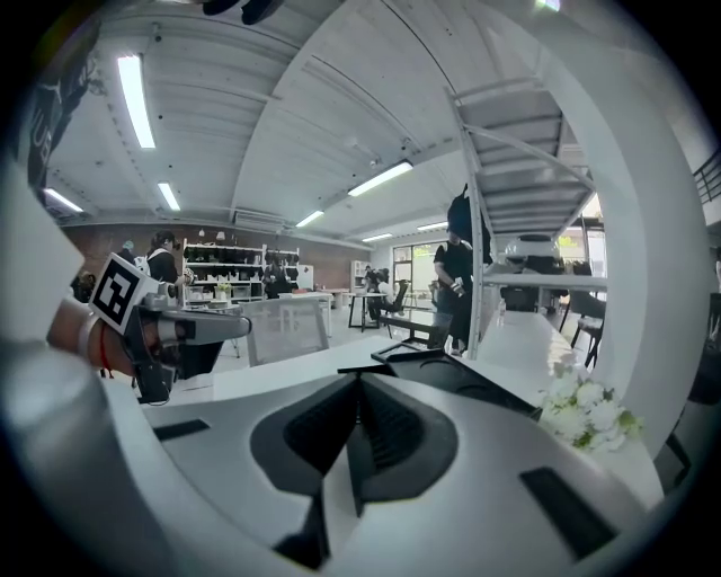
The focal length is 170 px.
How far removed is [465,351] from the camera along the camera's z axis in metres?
0.60

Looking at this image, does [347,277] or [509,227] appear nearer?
[509,227]

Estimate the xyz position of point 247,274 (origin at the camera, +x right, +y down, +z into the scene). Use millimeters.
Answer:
(-2902, -354, 3743)

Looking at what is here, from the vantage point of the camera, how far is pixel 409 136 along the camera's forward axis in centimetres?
178.9

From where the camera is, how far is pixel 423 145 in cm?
192.8

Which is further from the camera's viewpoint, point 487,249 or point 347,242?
point 347,242

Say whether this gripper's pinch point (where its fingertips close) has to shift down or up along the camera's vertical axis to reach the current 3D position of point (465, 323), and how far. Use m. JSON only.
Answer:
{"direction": "down", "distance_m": 0.086}

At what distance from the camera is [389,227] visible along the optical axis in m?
4.70

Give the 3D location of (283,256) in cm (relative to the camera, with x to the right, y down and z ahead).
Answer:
(-223.2, -90.0, 442.2)

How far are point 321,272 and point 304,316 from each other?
14.213 ft

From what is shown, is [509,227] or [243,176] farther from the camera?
[243,176]

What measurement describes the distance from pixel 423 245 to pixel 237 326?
17.507 feet

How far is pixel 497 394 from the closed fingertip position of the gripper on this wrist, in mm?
251

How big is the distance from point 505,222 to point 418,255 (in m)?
4.16

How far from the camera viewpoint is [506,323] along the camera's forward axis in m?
1.34

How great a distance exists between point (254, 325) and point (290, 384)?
591 mm

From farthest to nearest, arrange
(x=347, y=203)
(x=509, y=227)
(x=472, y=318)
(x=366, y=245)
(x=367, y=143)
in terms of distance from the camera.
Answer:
(x=366, y=245)
(x=347, y=203)
(x=367, y=143)
(x=509, y=227)
(x=472, y=318)

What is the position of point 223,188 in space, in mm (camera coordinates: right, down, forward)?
(-2843, -2036, 2560)

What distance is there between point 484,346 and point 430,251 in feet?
14.43

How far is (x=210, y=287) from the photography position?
3.24 metres

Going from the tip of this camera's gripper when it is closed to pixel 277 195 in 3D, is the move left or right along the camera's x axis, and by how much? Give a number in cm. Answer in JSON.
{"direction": "left", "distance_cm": 189.3}

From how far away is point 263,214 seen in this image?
388.5cm

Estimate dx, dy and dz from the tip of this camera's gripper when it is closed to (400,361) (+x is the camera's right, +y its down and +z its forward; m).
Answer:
(0.084, 0.098, 0.224)

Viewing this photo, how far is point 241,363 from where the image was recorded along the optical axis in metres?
1.78

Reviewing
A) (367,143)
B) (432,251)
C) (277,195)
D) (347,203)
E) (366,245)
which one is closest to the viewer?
(367,143)

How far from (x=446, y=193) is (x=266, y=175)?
3.66 m

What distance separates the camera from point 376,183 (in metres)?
2.37
